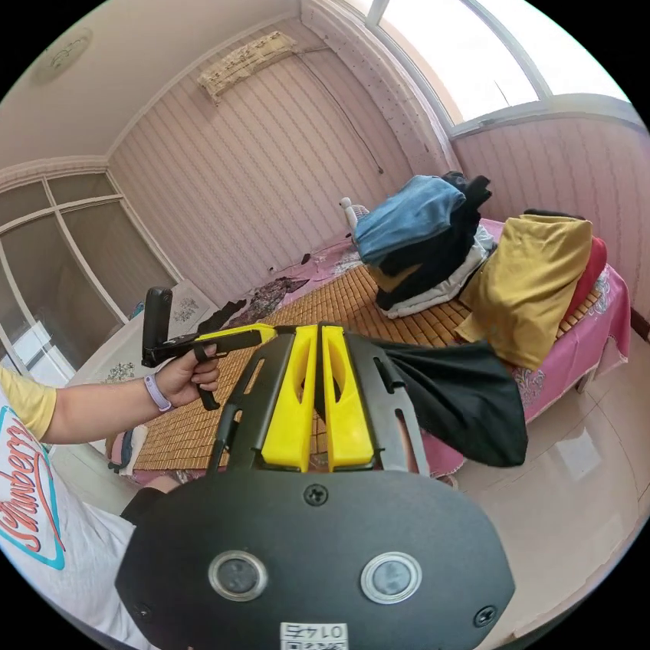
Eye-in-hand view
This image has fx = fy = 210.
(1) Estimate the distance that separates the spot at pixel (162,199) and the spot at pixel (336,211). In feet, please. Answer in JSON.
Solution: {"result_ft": 6}
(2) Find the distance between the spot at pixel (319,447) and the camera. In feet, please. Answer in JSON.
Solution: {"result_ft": 1}
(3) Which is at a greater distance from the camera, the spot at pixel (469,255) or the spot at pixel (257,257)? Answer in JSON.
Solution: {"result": "spot at pixel (257,257)"}
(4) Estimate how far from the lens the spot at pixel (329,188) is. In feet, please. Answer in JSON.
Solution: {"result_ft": 5}
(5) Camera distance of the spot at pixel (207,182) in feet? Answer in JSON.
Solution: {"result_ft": 5}
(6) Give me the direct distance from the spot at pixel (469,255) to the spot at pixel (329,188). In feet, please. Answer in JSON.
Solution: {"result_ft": 5}
